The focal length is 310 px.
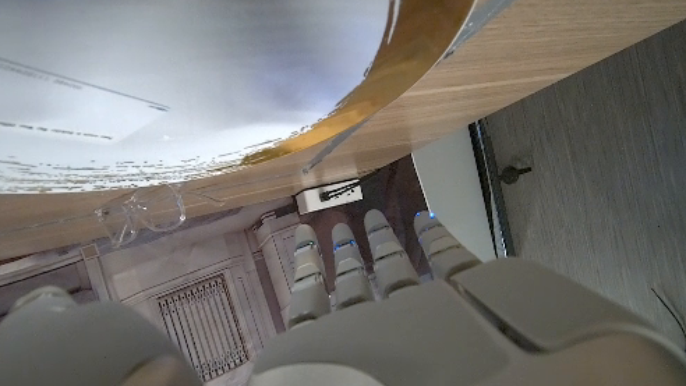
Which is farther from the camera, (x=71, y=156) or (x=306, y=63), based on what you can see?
(x=71, y=156)

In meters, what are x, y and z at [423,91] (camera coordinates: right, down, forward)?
(0.061, -0.073, 0.262)

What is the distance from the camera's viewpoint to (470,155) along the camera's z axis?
2079 millimetres

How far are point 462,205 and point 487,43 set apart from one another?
1.91 meters

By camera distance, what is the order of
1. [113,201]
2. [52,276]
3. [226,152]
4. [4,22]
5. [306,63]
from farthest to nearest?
[52,276], [113,201], [226,152], [306,63], [4,22]

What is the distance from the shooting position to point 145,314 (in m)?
0.58

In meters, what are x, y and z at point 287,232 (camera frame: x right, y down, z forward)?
(-0.137, 0.089, 0.744)

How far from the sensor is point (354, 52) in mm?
156

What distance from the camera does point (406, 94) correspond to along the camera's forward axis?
25.5 cm

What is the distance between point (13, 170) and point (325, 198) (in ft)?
1.88

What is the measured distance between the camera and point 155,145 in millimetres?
192

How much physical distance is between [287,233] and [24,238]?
47.8 centimetres

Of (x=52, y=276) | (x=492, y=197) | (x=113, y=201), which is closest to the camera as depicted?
(x=113, y=201)

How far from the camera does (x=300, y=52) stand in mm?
141

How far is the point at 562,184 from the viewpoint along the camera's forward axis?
1.68 m

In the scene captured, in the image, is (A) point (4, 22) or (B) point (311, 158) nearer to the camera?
(A) point (4, 22)

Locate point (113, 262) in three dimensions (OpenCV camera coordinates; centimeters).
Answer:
(-47.1, 13.0, 57.5)

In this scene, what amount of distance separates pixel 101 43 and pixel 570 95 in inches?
73.02

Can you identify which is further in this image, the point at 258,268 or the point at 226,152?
the point at 258,268

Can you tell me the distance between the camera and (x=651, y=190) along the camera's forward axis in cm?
137.9

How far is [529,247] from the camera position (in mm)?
1901

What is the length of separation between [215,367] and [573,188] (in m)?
1.74

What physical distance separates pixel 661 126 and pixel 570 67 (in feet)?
4.58
